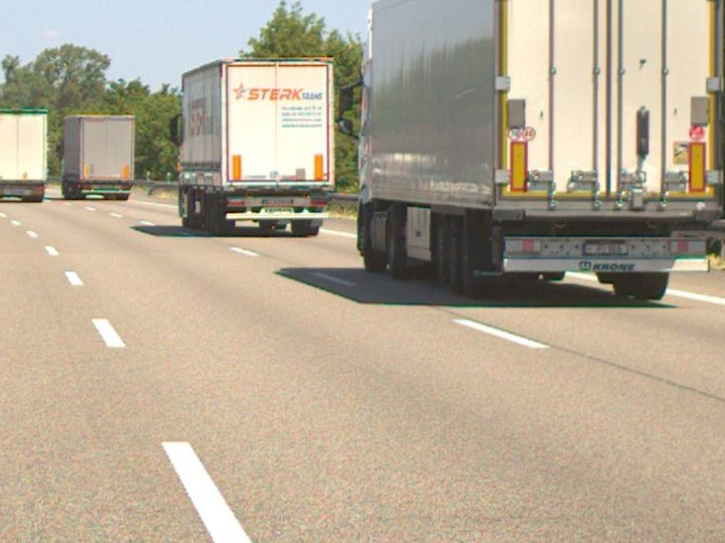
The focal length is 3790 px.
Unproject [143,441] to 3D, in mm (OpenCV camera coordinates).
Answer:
(-1200, 923, 20715)

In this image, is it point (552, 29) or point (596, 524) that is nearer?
point (596, 524)

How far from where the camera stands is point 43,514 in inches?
653

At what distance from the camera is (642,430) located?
22.1m

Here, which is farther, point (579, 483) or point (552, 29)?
point (552, 29)

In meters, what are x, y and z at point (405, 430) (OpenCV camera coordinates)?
(0.25, 0.91, 21.97)

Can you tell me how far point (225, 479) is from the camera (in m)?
18.6

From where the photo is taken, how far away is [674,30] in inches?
1650

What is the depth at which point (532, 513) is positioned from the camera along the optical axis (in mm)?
16945

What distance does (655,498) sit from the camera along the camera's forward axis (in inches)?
694

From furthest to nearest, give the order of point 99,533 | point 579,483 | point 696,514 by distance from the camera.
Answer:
point 579,483 → point 696,514 → point 99,533

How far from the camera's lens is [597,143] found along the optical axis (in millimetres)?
41921

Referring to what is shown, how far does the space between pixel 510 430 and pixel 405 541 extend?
6535 mm

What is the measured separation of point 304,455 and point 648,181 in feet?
72.9

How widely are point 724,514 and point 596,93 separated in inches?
991

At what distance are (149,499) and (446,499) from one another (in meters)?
1.37

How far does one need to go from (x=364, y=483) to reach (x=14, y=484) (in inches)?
66.4

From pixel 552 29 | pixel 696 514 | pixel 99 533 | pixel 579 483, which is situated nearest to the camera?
pixel 99 533

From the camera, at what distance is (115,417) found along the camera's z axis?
74.8 ft

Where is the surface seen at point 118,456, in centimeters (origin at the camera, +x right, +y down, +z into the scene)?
(-127, 96, 1980)

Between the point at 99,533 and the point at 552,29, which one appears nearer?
the point at 99,533

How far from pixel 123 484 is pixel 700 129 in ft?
80.3

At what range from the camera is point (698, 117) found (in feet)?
138
